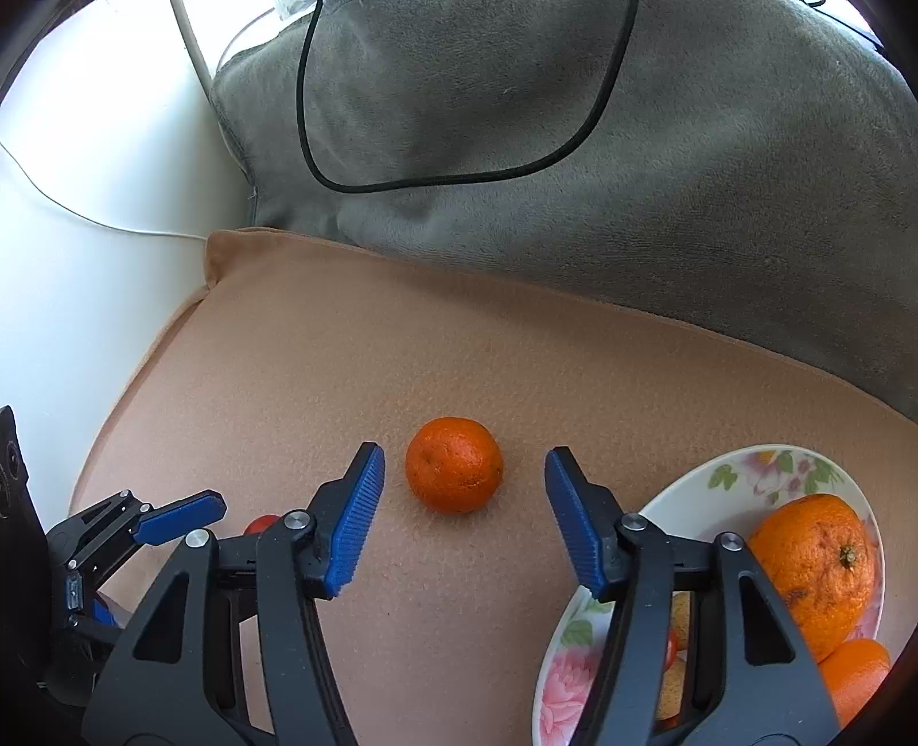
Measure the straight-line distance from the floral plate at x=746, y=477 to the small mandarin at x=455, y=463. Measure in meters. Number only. 0.118
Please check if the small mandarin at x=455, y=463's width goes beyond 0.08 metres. Nope
